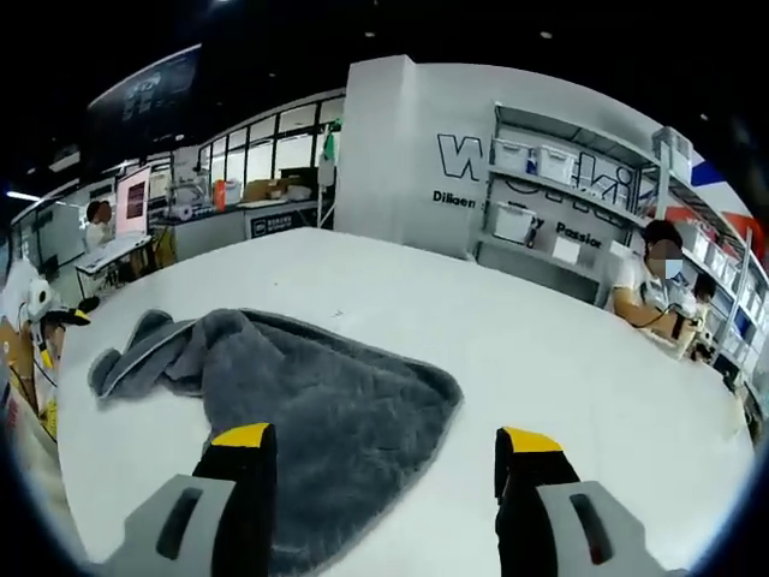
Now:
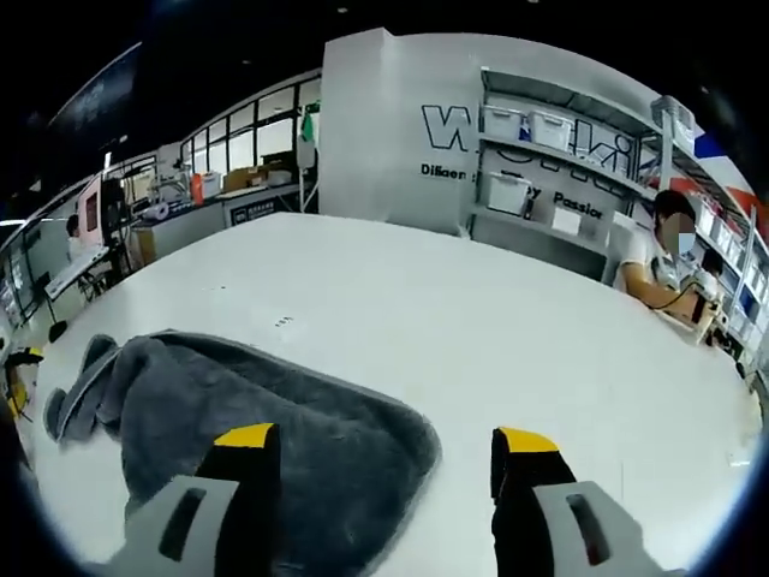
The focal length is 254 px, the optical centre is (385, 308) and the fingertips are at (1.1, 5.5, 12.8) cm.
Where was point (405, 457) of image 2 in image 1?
[440, 398]
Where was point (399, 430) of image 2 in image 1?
[435, 383]
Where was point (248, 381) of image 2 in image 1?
[326, 347]
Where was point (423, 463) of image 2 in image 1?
[453, 398]
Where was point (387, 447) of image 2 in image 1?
[427, 393]
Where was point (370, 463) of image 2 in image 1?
[415, 404]
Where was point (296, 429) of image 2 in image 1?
[365, 381]
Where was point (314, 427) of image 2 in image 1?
[380, 379]
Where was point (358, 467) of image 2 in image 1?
[407, 407]
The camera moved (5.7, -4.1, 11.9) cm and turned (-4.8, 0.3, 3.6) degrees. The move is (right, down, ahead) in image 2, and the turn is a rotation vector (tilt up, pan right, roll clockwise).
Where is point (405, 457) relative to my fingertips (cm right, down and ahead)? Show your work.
Match in image 1: (440, 398)
Lens distortion: too large to triangulate
Depth ≈ 18.5 cm
Right of the camera ≈ 1.6 cm
Down from the camera ≈ 12.4 cm
Offset = (right, down, depth) - fingertips = (1.6, 12.4, 18.5) - (1.1, 5.5, 12.8) = (0.5, 6.9, 5.7) cm
Between the fingers? no
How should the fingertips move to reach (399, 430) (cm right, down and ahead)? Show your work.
Match in image 1: (435, 383)
Lens distortion: too large to triangulate
Depth ≈ 20.5 cm
Right of the camera ≈ 1.2 cm
Down from the camera ≈ 10.7 cm
Offset = (right, down, depth) - fingertips = (1.2, 10.7, 20.5) - (1.1, 5.5, 12.8) = (0.1, 5.2, 7.7) cm
Between the fingers? no
